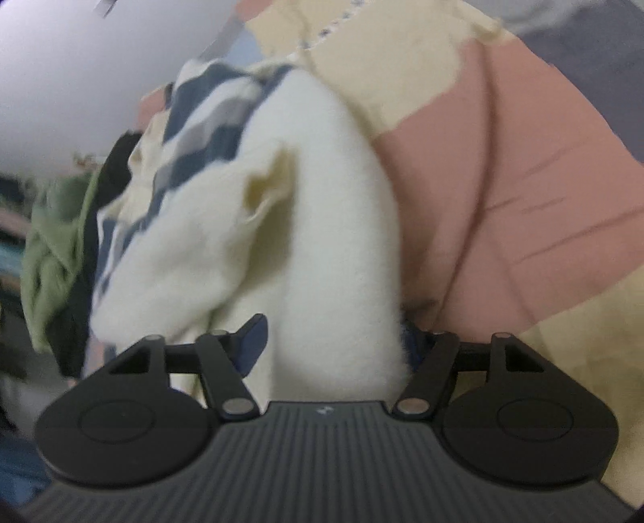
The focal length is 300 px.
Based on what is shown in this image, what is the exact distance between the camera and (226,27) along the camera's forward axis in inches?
20.01

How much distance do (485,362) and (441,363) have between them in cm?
1.8

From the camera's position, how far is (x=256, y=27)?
400mm

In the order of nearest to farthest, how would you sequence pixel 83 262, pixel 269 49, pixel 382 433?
pixel 382 433, pixel 269 49, pixel 83 262

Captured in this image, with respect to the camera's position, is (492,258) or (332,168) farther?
(332,168)

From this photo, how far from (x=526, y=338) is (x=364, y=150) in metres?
0.122

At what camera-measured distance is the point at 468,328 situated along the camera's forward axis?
0.124 meters

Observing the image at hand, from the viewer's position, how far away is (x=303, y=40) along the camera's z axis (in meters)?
0.313

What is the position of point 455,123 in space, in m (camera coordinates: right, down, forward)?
(0.078, -0.075, 0.158)

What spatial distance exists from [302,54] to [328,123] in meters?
0.205

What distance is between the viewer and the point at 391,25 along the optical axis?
22.7cm

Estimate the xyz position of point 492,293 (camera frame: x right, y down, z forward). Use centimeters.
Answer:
(7.7, 2.1, 12.3)

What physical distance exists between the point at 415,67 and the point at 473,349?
20.6 cm

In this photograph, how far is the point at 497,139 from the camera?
14.5 centimetres

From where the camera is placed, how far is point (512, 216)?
5.07 inches

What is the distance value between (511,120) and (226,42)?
599 mm

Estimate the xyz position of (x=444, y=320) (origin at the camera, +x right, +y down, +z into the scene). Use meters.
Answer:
(0.056, 0.035, 0.133)

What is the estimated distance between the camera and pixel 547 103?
12.9cm

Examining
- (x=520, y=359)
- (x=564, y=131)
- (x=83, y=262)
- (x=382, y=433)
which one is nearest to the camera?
(x=382, y=433)

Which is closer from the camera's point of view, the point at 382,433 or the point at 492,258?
the point at 382,433

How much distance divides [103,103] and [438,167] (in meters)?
1.983

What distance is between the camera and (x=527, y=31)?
0.145 metres

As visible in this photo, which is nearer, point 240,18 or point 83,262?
point 240,18
